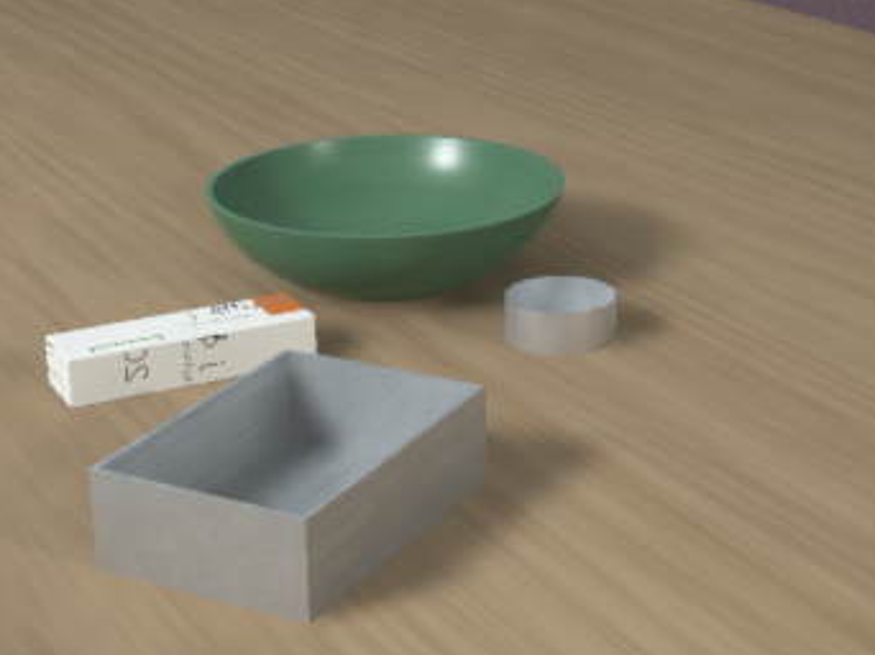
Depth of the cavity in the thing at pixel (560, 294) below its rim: 13 millimeters
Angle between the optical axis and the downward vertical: 70°
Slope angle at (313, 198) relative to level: 48°
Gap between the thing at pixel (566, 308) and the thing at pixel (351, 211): 15 millimeters
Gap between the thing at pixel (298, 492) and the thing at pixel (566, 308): 99 millimeters
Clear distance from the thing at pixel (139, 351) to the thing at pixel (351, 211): 16 millimeters
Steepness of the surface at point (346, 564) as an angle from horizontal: 90°
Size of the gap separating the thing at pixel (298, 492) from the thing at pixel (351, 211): 90 millimeters
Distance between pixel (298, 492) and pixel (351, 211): 244 millimeters
